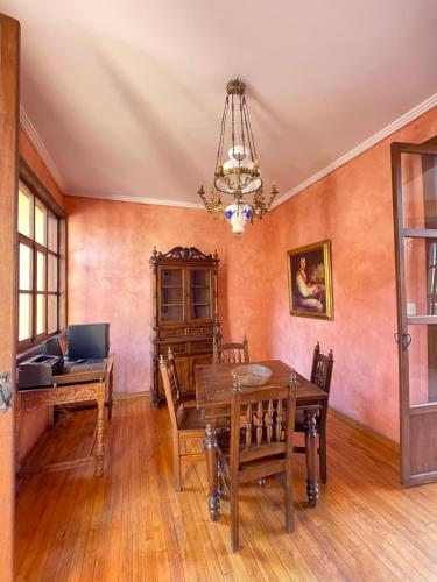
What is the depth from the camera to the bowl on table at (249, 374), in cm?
203.3
